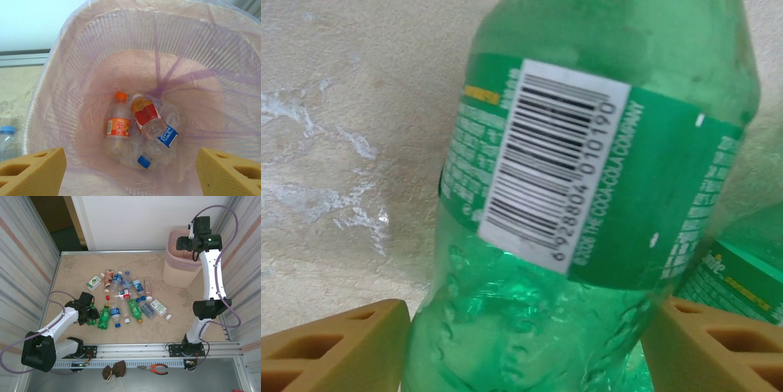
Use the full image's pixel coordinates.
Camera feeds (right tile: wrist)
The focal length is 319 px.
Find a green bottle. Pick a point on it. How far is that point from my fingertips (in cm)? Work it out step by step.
Where the fingertips would meet: pixel (521, 309), depth ~ 9.4 cm
Green bottle: pixel (587, 188), depth ~ 5.9 cm
Ahead = object depth - fingertip depth = 5.9 - 9.4 = -3.5 cm
Right of the fingertips ~ 1.2 cm
Down from the fingertips ~ -3.5 cm
Distance = sqrt(ahead**2 + right**2 + down**2) = sqrt((-3.5)**2 + 1.2**2 + (-3.5)**2) = 5.1 cm
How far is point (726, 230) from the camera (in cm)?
12.2
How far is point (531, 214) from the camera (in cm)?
6.1
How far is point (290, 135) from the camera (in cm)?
10.1
